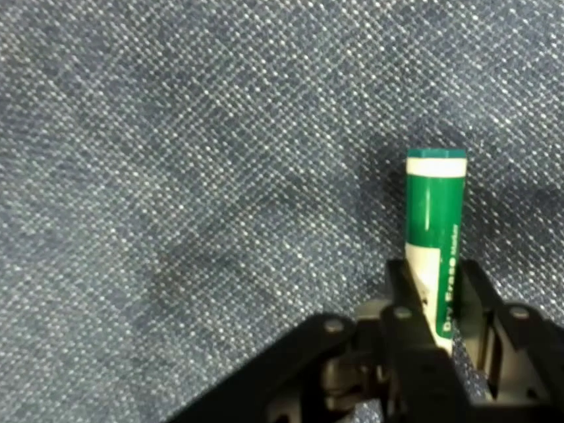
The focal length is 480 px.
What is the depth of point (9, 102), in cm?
18.6
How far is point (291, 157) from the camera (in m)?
0.185
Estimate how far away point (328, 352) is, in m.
0.111
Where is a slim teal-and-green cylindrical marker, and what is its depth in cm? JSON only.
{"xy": [437, 165], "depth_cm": 15.0}
